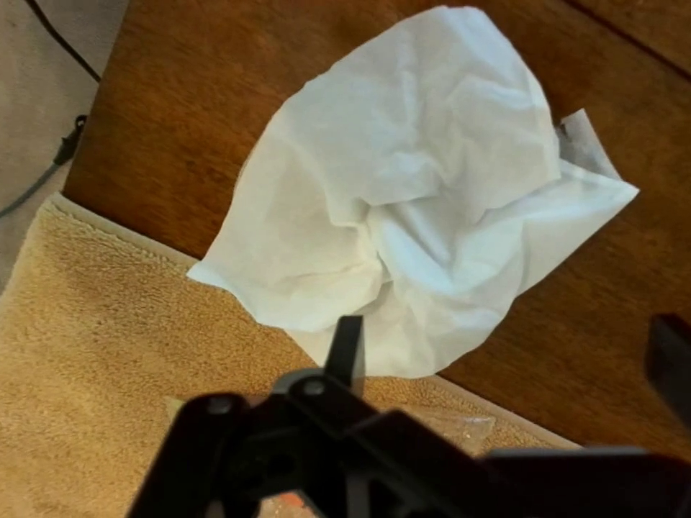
**Set the gripper width for the crumpled white napkin at 414,208: how wide is it?**
around 0.149 metres

**Can you tell how far the crumpled white napkin at 414,208 is from the camera?**
around 0.208 metres

**need distance the crumpled white napkin at 414,208 to the tan towel at 111,337**
around 0.180 metres

